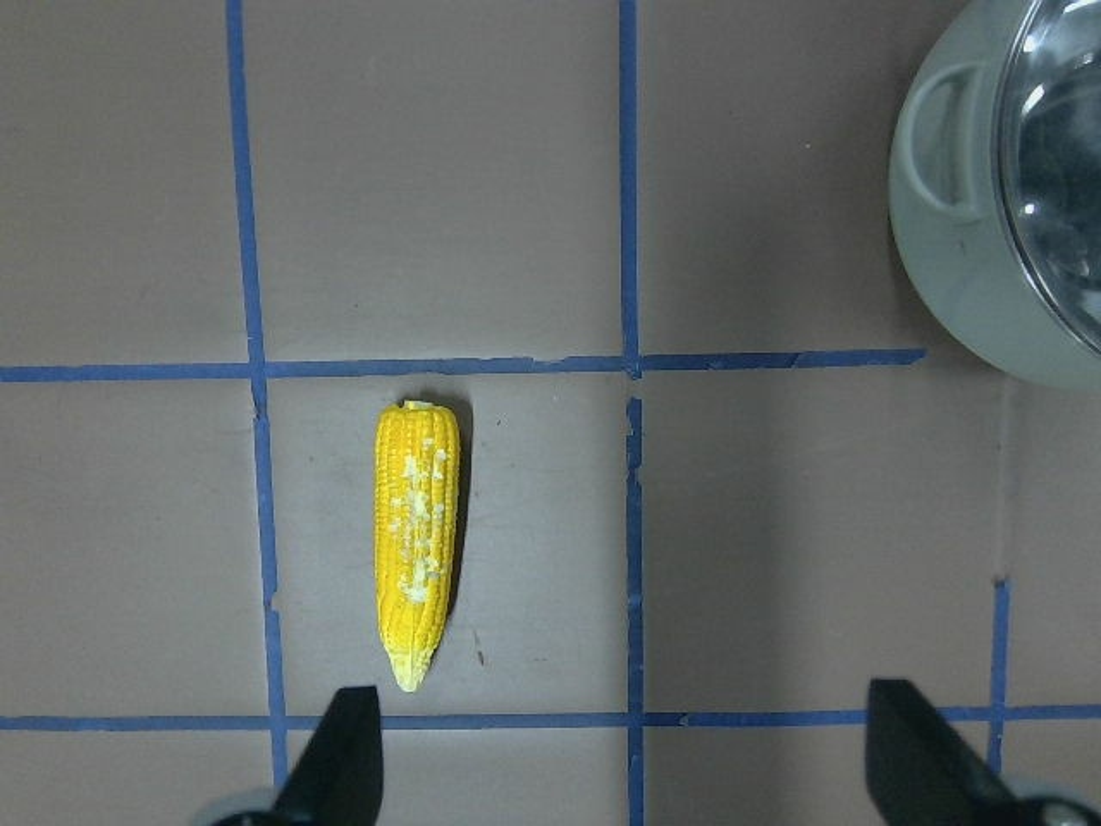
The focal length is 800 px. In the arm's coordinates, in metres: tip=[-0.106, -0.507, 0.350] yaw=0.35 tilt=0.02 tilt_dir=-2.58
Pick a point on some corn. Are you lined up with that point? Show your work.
Corn: at (418, 431)
Where the gripper would land: (584, 444)
Offset right in the image ≈ -0.099 m
Offset up in the image ≈ 0.015 m
Image right, in the arm's axes = (cos(yaw), sin(yaw)) = (cos(0.35), sin(0.35)) = (0.939, 0.343)
Image up, in the arm's axes = (-sin(yaw), cos(yaw)) = (-0.343, 0.939)
Move = offset right * image right + offset up * image up = -0.099 * (0.939, 0.343) + 0.015 * (-0.343, 0.939) = (-0.098, -0.020) m
Goal = tip + move = (-0.106, -0.507) + (-0.098, -0.020) = (-0.204, -0.527) m
Length of the move = sqrt((-0.098)^2 + (-0.020)^2) = 0.100 m
Lined up (within 0.02 m)? 0.100 >= 0.02, so no
